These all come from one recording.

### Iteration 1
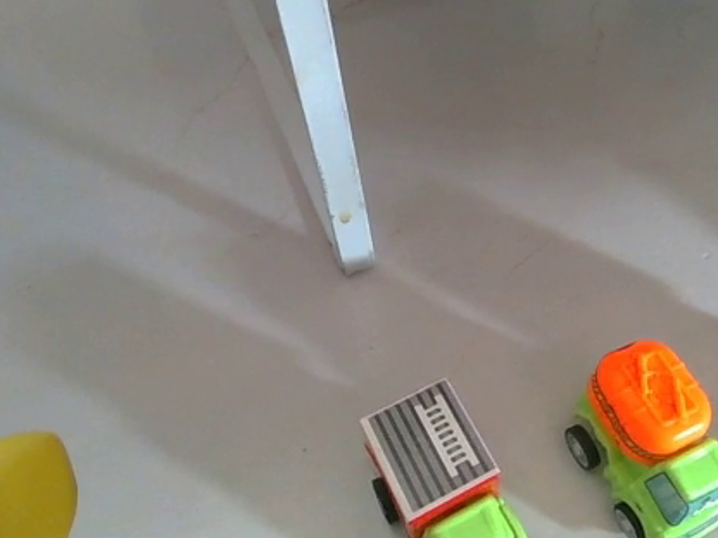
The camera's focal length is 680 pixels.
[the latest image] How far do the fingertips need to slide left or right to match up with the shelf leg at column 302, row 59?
1.0in to the left
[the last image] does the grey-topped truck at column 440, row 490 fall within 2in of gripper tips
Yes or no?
no

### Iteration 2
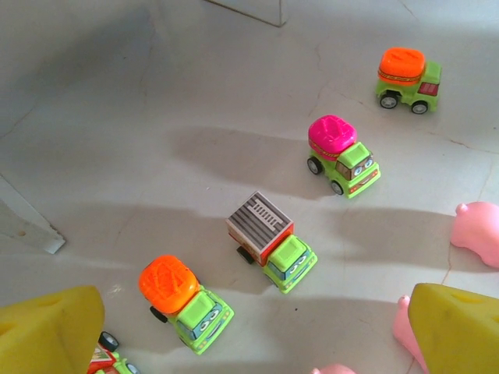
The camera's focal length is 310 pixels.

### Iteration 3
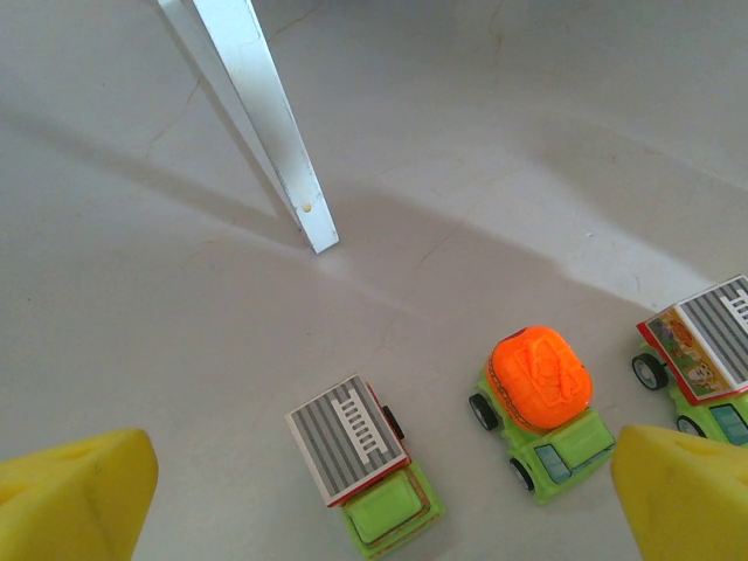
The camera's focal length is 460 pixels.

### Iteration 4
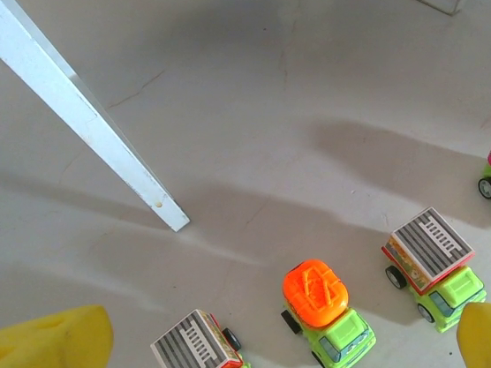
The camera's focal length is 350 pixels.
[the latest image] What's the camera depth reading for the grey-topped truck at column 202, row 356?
5.9in
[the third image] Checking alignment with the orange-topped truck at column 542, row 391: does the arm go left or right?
right

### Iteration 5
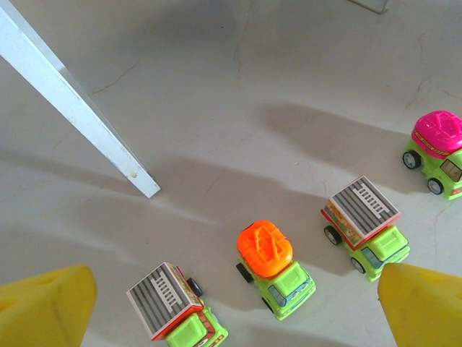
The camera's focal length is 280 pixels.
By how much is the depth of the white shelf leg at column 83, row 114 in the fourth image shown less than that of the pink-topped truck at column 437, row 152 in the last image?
1.6in
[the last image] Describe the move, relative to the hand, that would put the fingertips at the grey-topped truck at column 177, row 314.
1.1in to the left, 2.1in down, 1.1in forward
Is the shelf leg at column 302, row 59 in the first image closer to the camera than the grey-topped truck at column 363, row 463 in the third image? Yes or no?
no
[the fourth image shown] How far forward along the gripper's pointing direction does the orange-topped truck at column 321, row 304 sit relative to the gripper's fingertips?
1.9in
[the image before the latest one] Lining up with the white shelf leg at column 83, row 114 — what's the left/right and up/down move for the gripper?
3.0in to the left, 1.6in up
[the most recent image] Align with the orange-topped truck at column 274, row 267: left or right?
right
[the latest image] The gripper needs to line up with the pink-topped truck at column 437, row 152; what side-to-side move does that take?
4.9in to the right
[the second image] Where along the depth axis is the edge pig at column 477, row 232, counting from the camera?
6.6in
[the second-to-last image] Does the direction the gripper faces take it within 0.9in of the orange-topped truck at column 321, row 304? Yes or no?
no
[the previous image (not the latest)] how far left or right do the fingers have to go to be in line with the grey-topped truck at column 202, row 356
1.3in to the left
